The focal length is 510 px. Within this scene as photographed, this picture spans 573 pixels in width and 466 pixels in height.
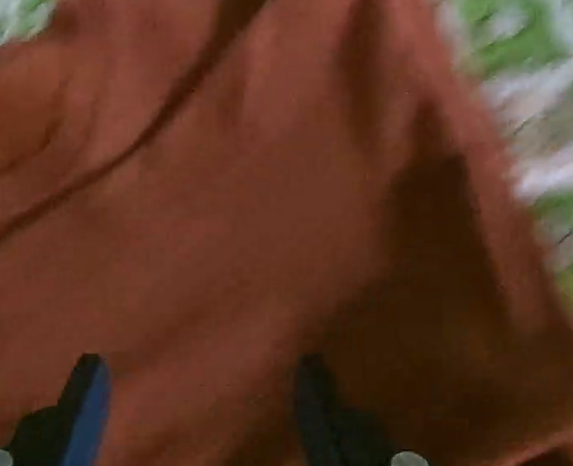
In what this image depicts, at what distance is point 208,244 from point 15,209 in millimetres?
117

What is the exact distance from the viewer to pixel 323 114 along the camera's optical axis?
0.184 meters

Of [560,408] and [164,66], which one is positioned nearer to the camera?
[560,408]

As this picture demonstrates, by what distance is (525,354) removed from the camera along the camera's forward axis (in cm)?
13.0

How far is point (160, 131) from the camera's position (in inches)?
8.31

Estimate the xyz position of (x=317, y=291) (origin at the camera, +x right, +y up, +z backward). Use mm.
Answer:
(11, -19, -168)

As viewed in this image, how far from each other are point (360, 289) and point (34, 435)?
0.358 feet

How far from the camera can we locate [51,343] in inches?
7.71

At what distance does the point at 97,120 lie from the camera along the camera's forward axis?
0.222 meters

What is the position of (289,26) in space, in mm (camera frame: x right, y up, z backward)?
(3, 80, -187)

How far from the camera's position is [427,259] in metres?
0.155

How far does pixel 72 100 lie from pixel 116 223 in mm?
71

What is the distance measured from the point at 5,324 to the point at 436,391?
0.609ft

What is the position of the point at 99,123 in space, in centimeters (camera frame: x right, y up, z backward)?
(-8.6, 5.2, -22.2)

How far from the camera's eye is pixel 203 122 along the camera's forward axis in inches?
7.97

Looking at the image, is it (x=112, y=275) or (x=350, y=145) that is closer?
(x=350, y=145)

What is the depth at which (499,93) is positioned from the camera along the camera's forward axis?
174 mm

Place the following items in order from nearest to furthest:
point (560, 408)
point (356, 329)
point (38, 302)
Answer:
point (560, 408) < point (356, 329) < point (38, 302)

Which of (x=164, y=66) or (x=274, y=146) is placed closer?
(x=274, y=146)

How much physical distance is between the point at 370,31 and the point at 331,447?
0.480 feet

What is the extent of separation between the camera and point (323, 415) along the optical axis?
0.094 m

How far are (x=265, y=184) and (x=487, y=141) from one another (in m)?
0.082

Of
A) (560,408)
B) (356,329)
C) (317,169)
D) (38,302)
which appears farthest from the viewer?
(38,302)
